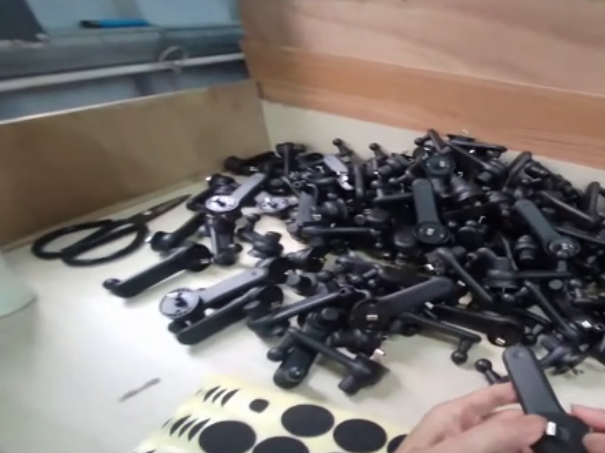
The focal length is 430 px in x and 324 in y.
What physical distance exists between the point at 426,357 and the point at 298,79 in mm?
569

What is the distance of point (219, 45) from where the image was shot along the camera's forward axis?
787 millimetres

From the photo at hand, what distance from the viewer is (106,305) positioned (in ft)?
1.720

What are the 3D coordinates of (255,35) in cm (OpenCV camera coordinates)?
(-5.6, -36.8, 70.8)

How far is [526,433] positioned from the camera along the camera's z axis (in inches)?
8.24

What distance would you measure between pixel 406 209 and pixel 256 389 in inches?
10.83

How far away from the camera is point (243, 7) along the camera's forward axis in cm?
69.5

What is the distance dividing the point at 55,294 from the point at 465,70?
55.7 cm

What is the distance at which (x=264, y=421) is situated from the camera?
1.140 ft

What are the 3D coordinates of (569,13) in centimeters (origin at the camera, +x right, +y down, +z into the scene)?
(27.5, -30.8, 40.2)

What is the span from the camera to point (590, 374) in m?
0.322

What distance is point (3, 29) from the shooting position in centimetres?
66.4

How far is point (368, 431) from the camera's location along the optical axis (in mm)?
318

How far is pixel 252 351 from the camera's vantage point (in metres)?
0.434

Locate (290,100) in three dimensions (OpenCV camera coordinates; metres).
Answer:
(-0.011, -0.264, 0.747)
